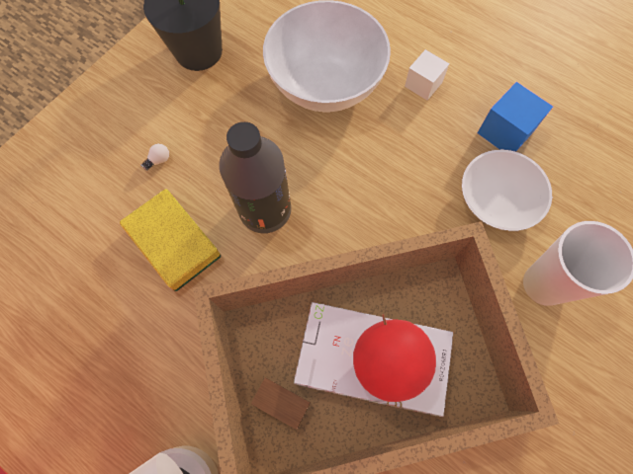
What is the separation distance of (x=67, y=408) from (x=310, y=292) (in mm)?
282

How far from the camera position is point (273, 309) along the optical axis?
522mm

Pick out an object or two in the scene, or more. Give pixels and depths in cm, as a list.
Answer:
- bulb (155,156): 57.1 cm
- bowl (506,190): 56.6 cm
- cube (426,74): 58.6 cm
- block (281,403): 46.7 cm

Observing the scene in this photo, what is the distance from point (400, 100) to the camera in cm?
61.7

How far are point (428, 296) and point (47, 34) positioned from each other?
1809mm

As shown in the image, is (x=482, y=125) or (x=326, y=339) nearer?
(x=326, y=339)

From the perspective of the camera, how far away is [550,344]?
1.663 ft

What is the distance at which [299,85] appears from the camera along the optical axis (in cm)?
62.1

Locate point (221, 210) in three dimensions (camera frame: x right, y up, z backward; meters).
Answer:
(-0.116, 0.032, -0.567)

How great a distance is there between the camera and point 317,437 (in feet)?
1.561

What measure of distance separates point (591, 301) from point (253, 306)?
15.10 inches

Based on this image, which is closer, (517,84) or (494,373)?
(494,373)

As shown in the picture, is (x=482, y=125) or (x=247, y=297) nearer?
(x=247, y=297)

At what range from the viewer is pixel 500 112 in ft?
1.794

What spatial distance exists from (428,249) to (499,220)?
0.427ft

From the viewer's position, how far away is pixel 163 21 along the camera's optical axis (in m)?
0.561

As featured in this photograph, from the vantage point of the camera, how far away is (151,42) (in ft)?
2.149

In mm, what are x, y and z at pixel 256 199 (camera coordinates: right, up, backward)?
(-60, 37, -465)
